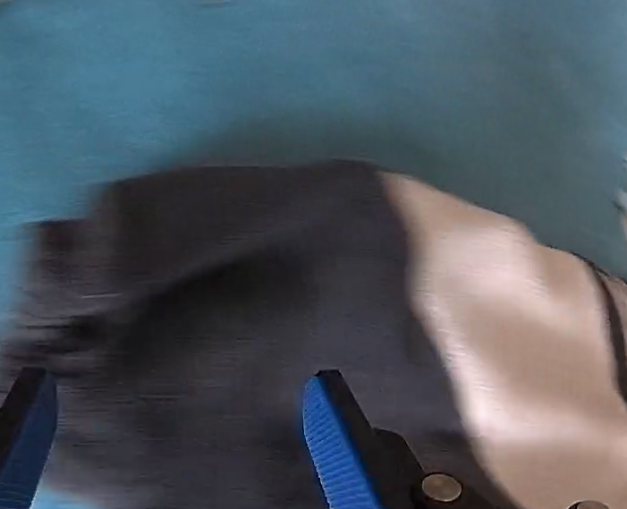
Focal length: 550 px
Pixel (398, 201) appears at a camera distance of 0.193 meters.
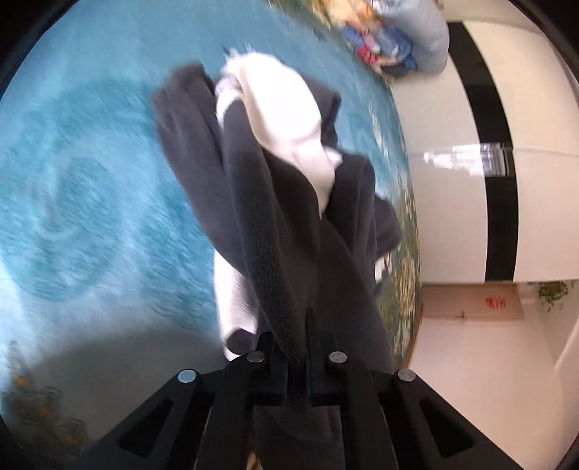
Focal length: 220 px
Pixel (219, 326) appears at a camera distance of 0.177 meters.
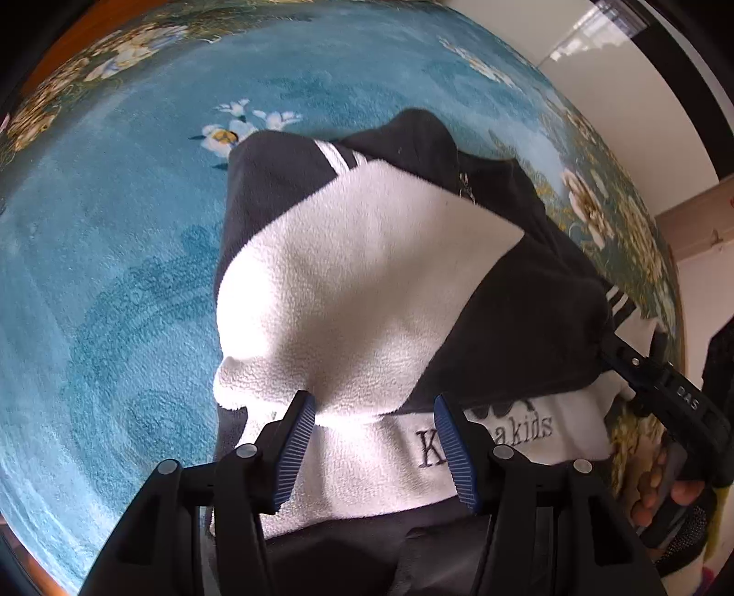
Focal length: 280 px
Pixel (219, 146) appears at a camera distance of 0.182 meters.
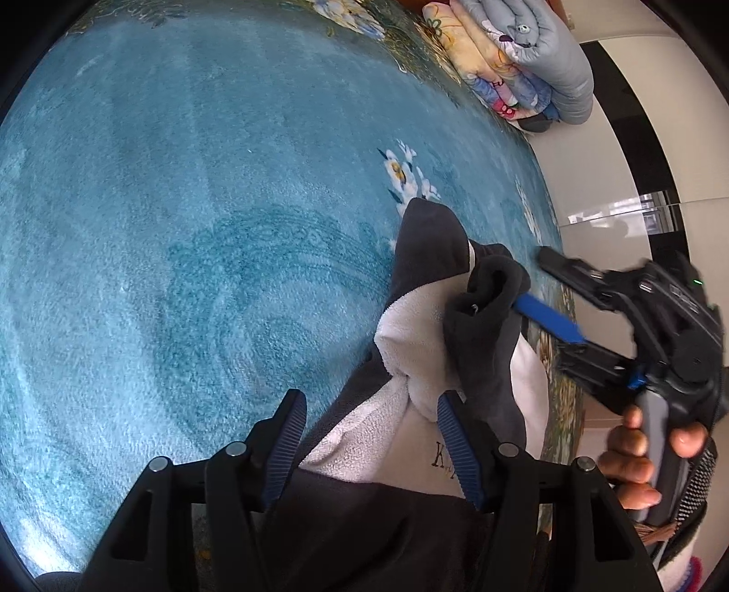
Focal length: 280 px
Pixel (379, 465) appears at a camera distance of 0.179 meters.
